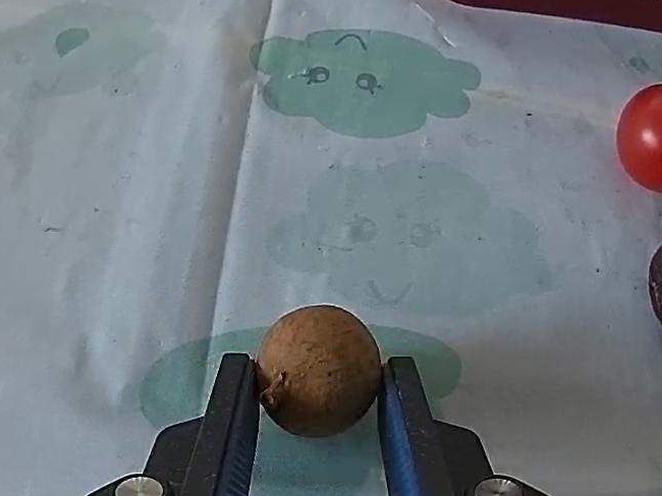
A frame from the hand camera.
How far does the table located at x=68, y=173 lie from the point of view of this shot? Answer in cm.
About 16.4 centimeters
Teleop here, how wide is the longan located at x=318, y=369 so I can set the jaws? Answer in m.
About 0.024 meters
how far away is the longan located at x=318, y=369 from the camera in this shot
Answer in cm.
About 11.1 centimeters
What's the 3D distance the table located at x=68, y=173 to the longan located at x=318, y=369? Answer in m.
About 0.095 meters
